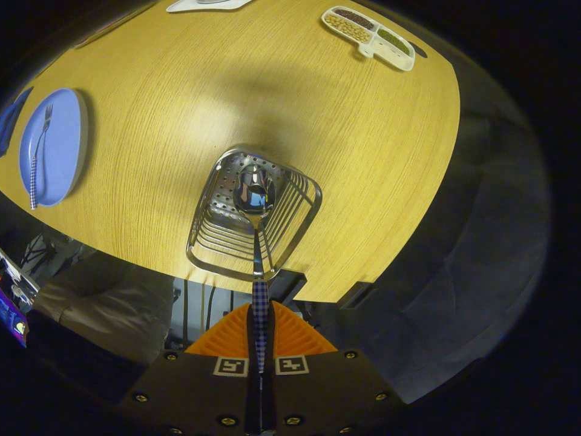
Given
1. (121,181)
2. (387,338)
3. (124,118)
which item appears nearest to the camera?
(124,118)

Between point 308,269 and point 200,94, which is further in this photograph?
point 308,269

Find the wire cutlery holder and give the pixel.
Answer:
(294,230)

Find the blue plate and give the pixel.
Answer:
(64, 145)

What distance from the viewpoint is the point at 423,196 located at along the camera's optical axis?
301 mm

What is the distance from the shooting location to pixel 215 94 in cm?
16.5

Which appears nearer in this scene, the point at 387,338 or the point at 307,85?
the point at 307,85

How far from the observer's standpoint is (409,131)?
23.4 cm

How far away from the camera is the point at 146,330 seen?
283 millimetres

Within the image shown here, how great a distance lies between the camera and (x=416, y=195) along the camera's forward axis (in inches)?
11.67

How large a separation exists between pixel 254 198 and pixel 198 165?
91 millimetres

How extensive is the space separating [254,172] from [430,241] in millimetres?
710

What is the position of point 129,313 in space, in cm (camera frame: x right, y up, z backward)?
(-34.7, -24.3, -28.0)

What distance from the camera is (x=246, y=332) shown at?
0.295ft

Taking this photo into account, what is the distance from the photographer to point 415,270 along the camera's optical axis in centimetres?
63.2

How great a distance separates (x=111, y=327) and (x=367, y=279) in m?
0.540

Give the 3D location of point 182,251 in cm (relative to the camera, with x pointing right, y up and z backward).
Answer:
(-15.0, -5.3, -24.6)

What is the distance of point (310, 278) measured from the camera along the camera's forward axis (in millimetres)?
327

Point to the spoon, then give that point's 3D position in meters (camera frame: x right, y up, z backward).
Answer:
[255, 200], at (-0.030, 0.018, -0.173)

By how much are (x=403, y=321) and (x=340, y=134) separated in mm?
759
